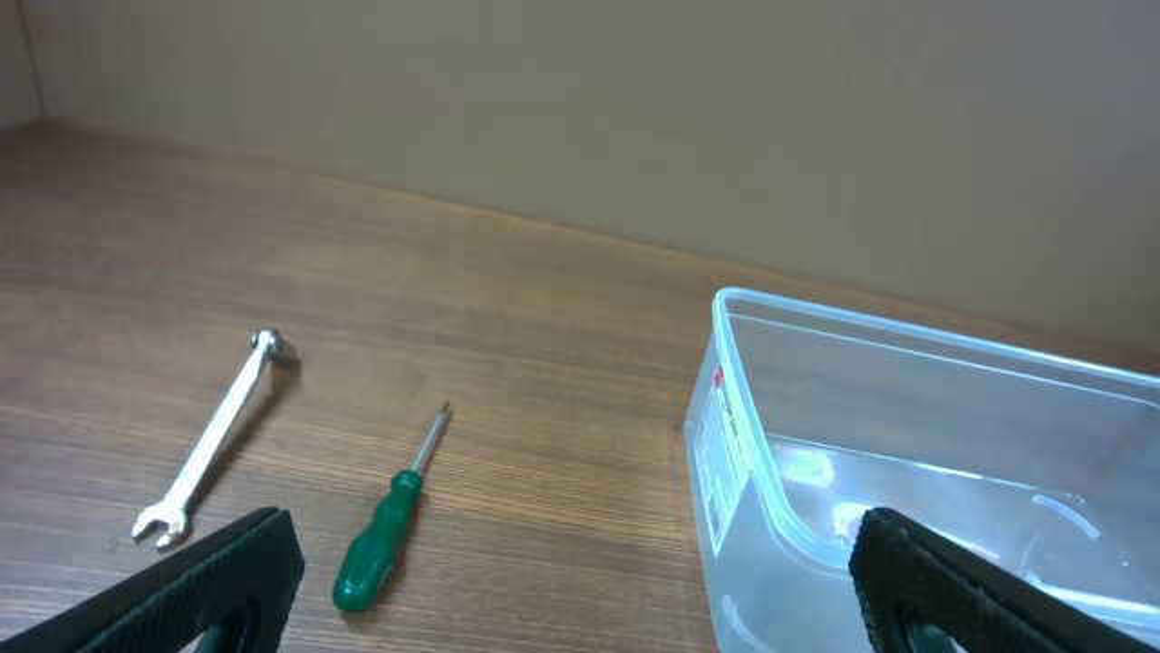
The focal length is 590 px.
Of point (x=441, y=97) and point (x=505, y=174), point (x=441, y=97) is higher.
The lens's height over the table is 24.5 cm.
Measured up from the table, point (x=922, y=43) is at 23.7 cm.
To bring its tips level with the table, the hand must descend 16.6 cm.
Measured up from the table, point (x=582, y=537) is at 0.0 cm.
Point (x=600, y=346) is 0.0 cm above the table.
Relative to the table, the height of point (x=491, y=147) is 6.3 cm.
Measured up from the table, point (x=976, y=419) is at 4.6 cm.
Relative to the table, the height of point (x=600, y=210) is 2.3 cm.
